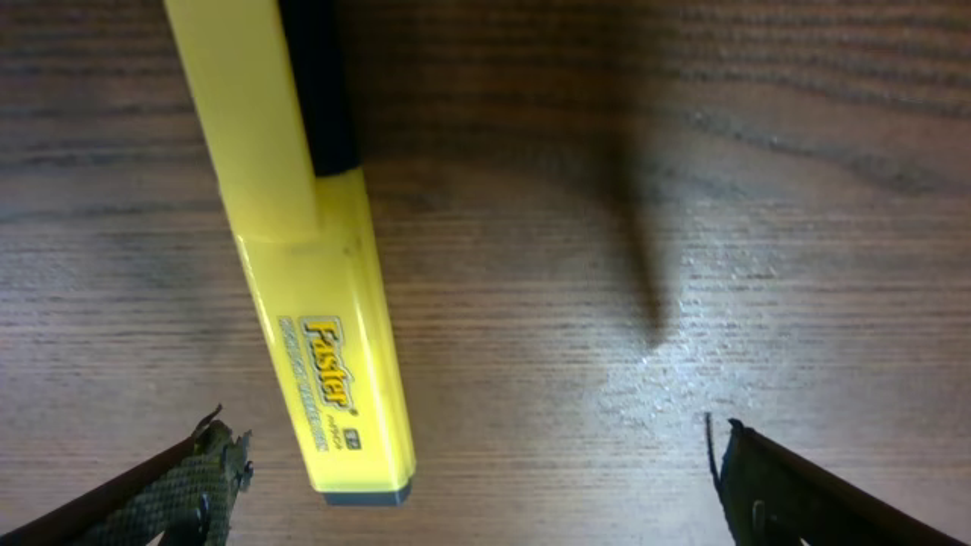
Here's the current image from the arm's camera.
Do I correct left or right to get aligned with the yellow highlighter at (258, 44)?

left

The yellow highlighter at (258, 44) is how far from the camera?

2.7 in

